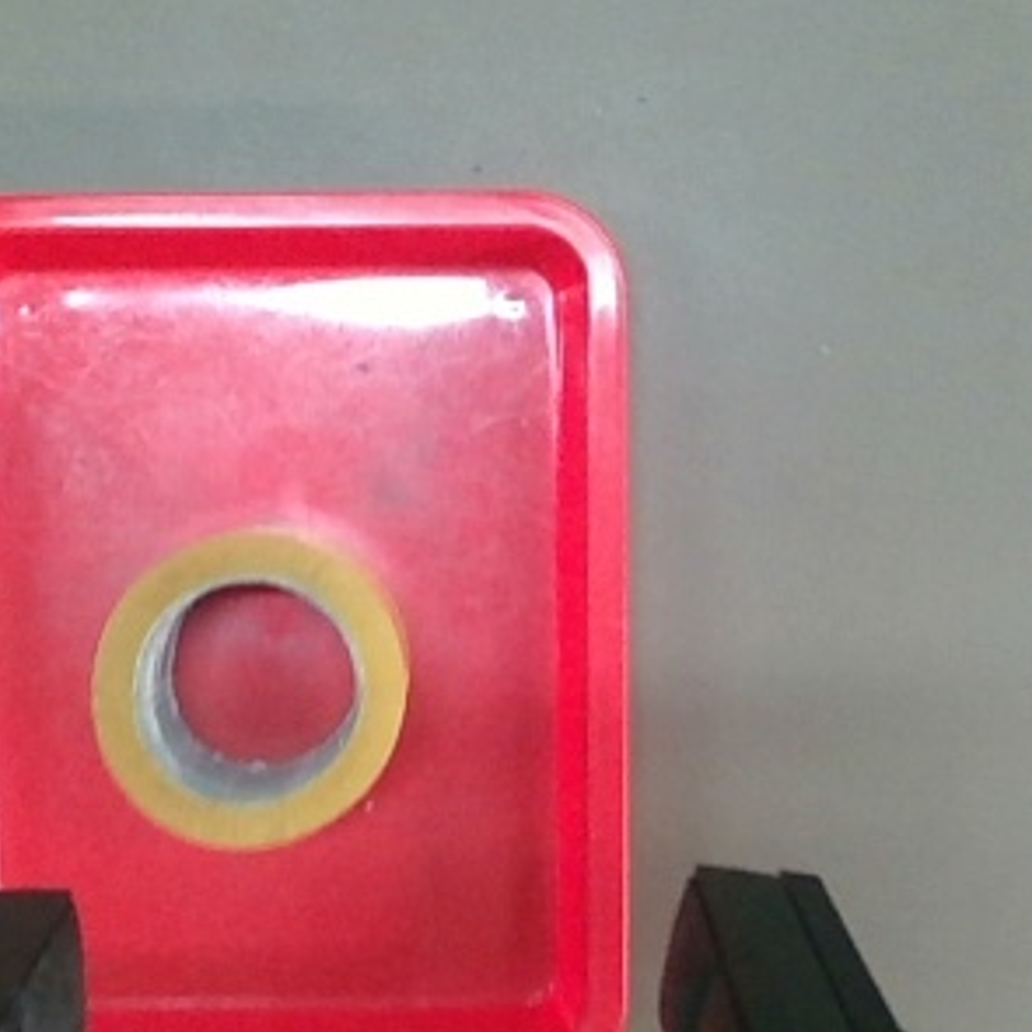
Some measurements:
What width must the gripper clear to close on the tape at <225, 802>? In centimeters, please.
Close to 11.1 cm.
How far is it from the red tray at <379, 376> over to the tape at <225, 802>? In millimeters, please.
Around 168 mm, point to point.
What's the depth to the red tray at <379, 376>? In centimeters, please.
Its depth is about 52.0 cm.
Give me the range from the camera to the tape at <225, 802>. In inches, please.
Looks like 18.9 in.
